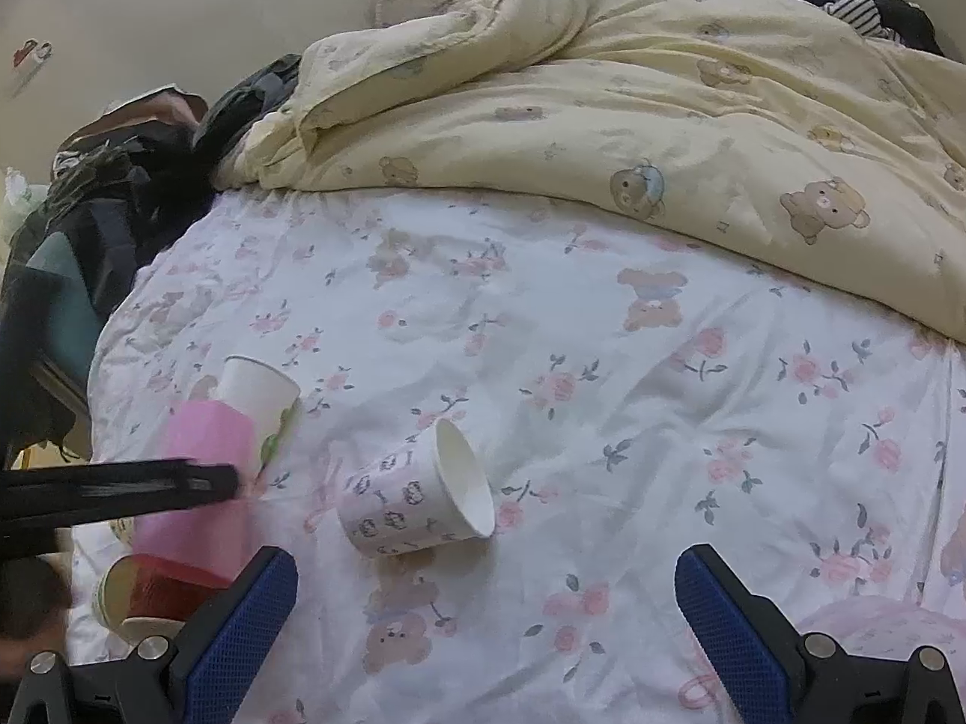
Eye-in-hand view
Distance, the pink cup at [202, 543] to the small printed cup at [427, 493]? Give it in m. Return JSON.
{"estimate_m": 0.126}
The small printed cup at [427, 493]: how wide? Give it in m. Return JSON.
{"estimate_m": 0.055}
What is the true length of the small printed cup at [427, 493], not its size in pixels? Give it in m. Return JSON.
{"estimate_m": 0.087}
